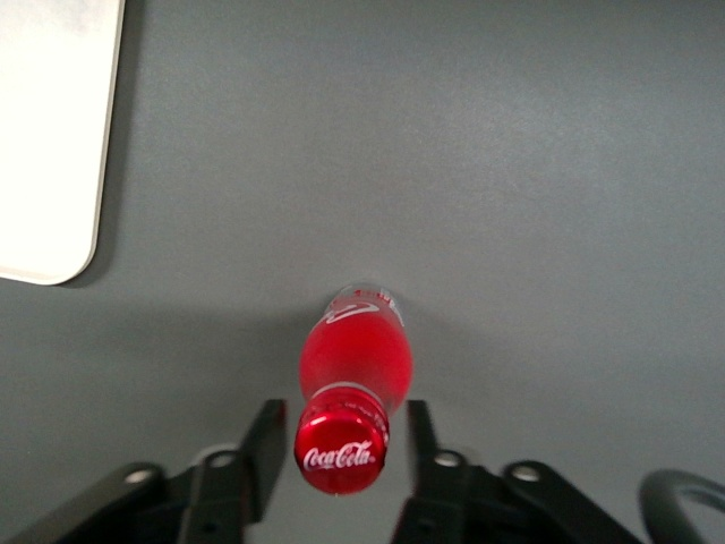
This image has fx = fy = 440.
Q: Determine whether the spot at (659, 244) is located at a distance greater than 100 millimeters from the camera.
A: yes
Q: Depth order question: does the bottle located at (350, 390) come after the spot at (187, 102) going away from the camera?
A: no
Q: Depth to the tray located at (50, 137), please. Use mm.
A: ~289 millimeters
